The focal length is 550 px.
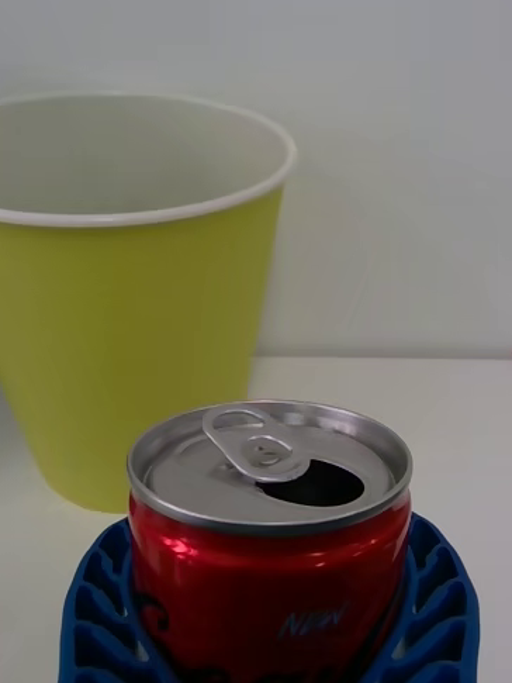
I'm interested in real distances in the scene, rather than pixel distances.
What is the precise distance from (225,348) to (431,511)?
193mm

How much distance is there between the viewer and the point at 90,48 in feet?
1.144

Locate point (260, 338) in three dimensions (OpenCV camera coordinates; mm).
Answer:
(5, -3, 511)

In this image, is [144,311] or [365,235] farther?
[365,235]

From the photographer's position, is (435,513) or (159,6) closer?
(159,6)

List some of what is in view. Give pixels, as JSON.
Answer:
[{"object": "upright red can", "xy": [270, 555]}]

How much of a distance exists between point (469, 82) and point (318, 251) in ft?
0.536

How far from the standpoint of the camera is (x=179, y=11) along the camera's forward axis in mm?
337

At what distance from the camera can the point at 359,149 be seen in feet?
1.309

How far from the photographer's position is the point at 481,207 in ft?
1.422

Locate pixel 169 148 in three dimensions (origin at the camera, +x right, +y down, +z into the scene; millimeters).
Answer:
(-60, -133, 379)

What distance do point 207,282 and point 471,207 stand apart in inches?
10.42

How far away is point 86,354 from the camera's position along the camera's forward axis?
0.281 m

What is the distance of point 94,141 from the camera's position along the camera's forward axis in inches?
14.82

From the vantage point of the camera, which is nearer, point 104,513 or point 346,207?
point 104,513

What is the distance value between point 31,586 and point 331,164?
1.129ft

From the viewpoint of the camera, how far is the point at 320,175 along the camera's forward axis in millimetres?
411

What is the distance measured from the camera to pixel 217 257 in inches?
10.44
